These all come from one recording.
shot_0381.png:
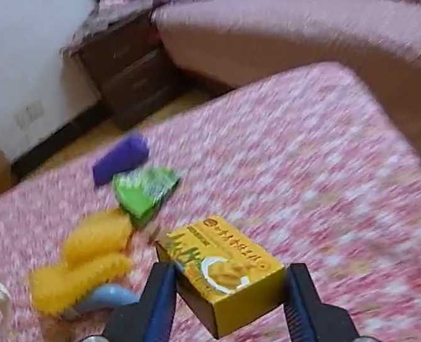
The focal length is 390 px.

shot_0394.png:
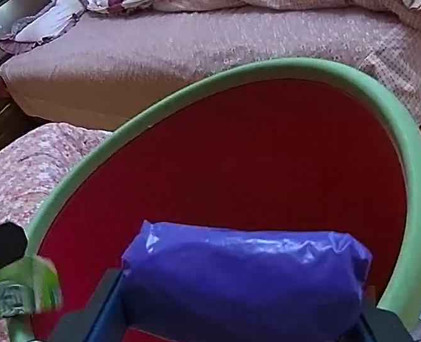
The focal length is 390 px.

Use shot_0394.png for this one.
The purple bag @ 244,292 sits 0.09 m from the camera.
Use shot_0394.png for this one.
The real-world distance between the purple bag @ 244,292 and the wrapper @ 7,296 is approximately 0.12 m.
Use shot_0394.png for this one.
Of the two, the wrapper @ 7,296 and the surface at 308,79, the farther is the surface at 308,79.
